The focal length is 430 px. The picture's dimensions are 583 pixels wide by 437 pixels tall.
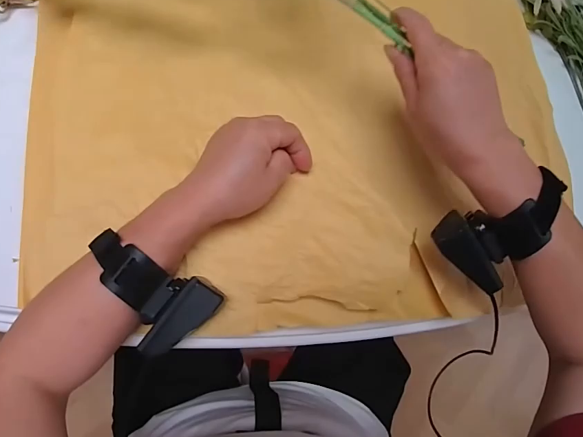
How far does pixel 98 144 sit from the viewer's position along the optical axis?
12.77 inches

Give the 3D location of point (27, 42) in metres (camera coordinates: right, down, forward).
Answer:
(-0.272, -0.182, 0.353)

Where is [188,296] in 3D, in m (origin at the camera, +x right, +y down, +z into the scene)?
(-0.072, 0.057, 0.297)

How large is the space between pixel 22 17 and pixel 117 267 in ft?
1.065

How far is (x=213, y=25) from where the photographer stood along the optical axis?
1.280 ft

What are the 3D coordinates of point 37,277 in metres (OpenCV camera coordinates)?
(-0.206, 0.056, 0.306)

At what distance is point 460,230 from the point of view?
28.8 cm

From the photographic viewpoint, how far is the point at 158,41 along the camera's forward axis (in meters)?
0.372

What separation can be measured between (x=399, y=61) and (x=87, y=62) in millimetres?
281

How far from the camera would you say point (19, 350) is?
23.3 cm

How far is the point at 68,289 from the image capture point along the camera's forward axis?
25.6 centimetres

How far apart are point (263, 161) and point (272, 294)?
10.3 cm

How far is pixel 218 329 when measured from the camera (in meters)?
0.323

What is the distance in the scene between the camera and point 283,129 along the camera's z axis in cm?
31.9

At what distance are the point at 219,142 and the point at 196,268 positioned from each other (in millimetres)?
101

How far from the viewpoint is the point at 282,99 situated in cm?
37.8
